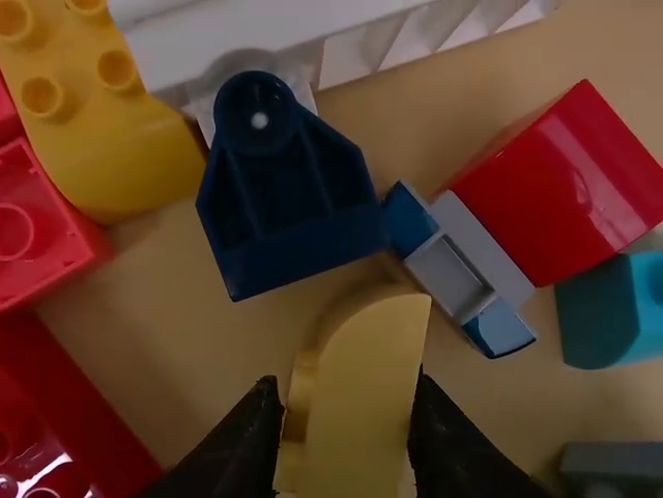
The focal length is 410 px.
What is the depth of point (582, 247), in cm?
8.9
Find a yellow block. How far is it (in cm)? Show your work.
Position in the image: (365, 406)
Opposite edges: (290, 380), (412, 401)
Size in the image = √((412 - 290)² + (401 - 380)²) = 124 px
True size ≈ 2.5 cm
Distance from the camera = focal length × true size / size in the image = 410 × 2.5 / 124 = 8.3 cm
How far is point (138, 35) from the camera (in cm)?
6.4
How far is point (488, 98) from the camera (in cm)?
11.0
